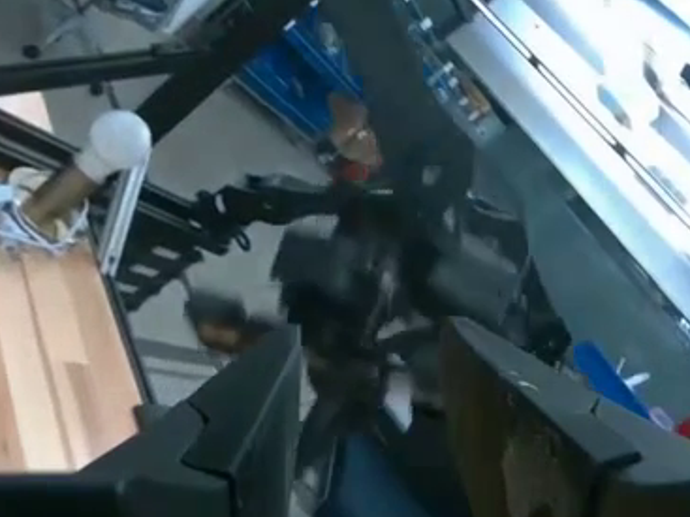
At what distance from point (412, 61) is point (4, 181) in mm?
435

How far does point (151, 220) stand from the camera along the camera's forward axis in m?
0.777

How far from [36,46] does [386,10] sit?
2846mm

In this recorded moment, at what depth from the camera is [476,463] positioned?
0.090m

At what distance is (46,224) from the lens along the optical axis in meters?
0.593

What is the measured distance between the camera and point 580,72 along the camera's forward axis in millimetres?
4802

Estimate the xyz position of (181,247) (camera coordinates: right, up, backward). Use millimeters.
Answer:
(-231, 16, -849)

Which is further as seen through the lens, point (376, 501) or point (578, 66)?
point (578, 66)

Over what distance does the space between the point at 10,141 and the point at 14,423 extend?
0.325m

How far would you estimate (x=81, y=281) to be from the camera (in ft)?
2.000

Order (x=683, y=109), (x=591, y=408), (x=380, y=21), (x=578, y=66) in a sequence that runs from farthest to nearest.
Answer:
(x=578, y=66) → (x=683, y=109) → (x=380, y=21) → (x=591, y=408)

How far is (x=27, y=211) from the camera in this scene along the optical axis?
57.8 centimetres

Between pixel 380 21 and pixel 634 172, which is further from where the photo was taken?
pixel 634 172

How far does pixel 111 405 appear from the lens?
538 millimetres

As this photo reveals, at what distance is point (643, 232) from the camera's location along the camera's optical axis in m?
4.508

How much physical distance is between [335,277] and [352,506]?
1257 millimetres

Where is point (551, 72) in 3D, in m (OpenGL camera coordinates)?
(1.645, 1.488, -4.863)

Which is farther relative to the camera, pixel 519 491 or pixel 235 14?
pixel 235 14

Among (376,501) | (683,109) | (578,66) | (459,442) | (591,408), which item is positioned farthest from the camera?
(578,66)

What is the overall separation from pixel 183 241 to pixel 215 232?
0.060 m

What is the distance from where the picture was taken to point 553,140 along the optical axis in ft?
15.813

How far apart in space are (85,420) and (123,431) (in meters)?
0.039

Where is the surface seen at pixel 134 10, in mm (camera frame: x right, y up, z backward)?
(-970, 1141, -2718)
